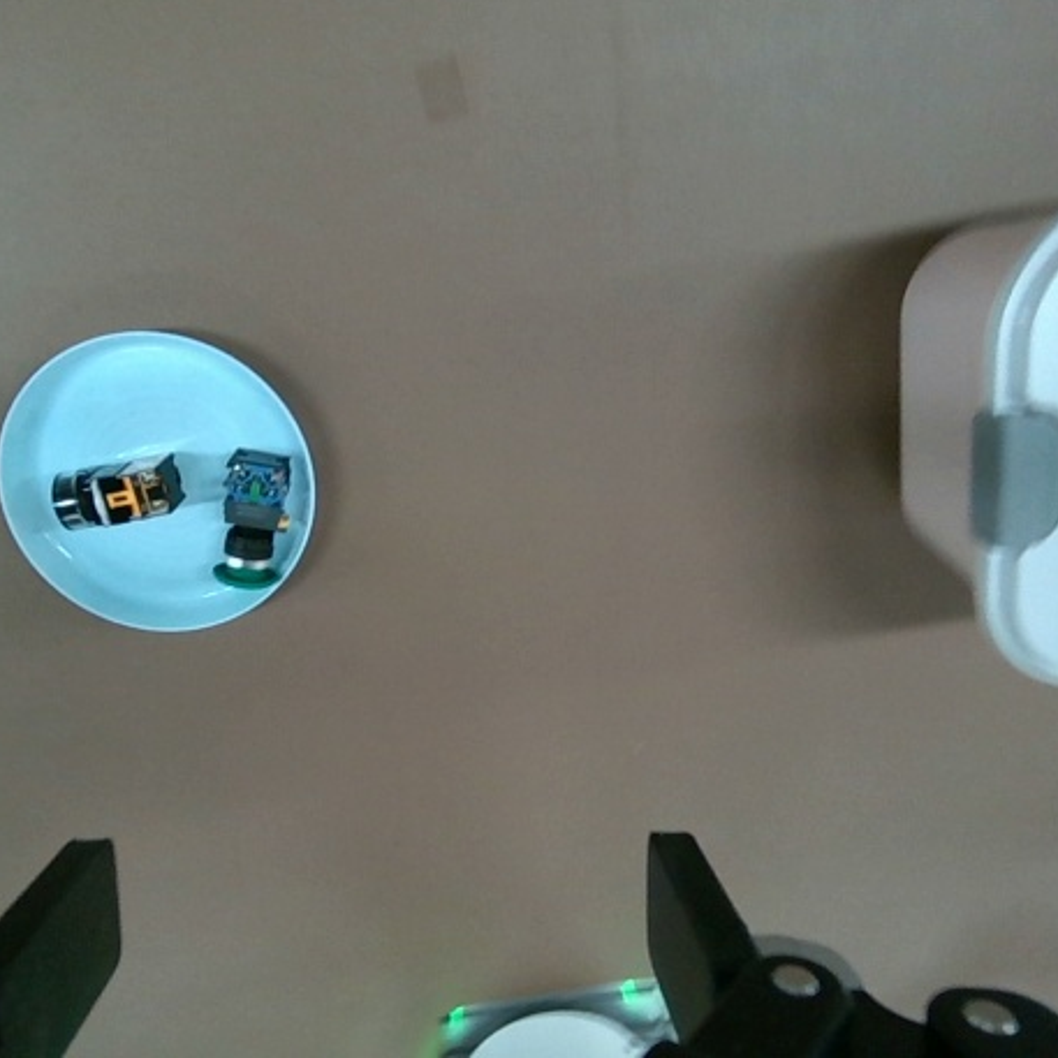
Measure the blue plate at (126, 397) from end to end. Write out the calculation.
Physical span ≈ 18.4 cm
Edge pixels: (43, 369), (269, 595)
Apparent span = √((269 − 43)² + (595 − 369)²) = 320 px
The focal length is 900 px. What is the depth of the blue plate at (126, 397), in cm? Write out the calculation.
Distance from the camera = focal length × physical span ÷ apparent span = 900 × 18.4 ÷ 320 = 51.8 cm
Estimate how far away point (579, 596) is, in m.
0.577
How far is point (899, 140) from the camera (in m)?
0.494
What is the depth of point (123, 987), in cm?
67.1
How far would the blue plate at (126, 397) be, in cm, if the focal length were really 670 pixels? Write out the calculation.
Distance from the camera = focal length × physical span ÷ apparent span = 670 × 18.4 ÷ 320 = 38.5 cm
